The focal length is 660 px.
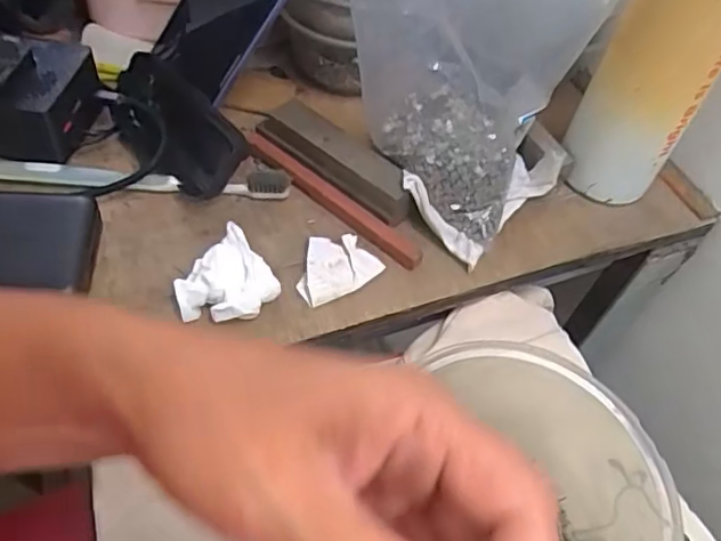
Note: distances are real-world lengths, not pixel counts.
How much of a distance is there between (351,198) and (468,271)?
3.48 inches

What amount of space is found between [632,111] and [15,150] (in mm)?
392

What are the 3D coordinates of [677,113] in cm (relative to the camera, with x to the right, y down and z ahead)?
(19.8, -9.8, 40.6)

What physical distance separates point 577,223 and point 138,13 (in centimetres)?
34.6

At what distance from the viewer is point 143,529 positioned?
32.6cm

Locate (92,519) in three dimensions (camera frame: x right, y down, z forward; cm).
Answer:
(-13.2, 12.4, 32.9)

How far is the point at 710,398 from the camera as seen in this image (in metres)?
0.54

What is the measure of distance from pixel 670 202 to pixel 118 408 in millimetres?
433

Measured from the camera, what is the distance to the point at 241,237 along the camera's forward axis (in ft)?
1.25

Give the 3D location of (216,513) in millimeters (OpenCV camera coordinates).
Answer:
(-34, 57, 156)

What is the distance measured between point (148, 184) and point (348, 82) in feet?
0.56

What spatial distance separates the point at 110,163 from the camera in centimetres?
43.9

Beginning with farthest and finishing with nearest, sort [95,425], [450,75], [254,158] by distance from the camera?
1. [254,158]
2. [450,75]
3. [95,425]

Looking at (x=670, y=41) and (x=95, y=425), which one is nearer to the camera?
(x=95, y=425)

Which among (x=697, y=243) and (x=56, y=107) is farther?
(x=697, y=243)

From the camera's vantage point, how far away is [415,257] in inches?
16.10

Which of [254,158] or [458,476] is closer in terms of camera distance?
[458,476]

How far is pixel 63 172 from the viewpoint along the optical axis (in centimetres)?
41.1

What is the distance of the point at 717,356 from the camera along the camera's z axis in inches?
20.69

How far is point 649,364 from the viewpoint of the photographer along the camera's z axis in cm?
55.9

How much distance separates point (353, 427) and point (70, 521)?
237mm

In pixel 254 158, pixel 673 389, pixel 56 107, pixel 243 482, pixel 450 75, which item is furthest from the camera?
pixel 673 389

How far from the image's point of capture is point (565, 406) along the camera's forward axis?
0.40 meters
